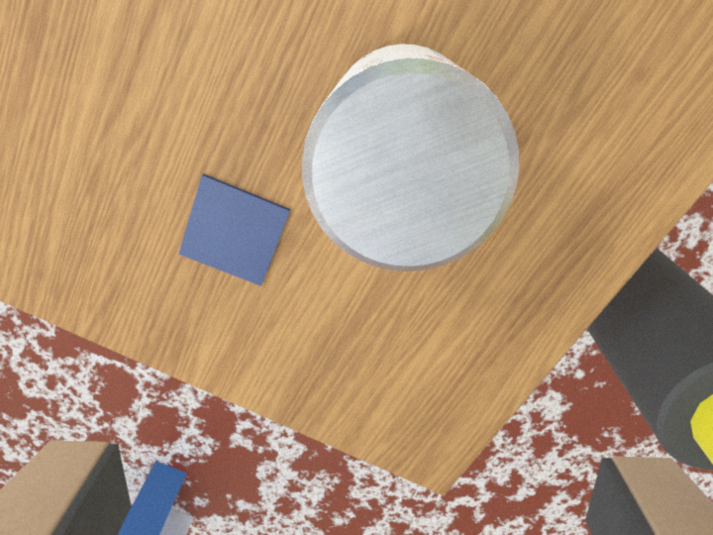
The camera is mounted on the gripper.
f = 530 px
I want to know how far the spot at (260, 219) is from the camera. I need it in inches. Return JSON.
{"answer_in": 11.9}
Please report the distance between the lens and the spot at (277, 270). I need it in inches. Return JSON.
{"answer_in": 12.6}
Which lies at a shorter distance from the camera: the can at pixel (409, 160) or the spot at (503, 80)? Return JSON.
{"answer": "can at pixel (409, 160)"}
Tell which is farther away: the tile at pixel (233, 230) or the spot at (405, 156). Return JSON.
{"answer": "tile at pixel (233, 230)"}
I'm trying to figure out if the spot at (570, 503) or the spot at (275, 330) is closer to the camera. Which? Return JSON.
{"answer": "spot at (275, 330)"}
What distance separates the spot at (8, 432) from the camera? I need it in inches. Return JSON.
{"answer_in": 63.6}
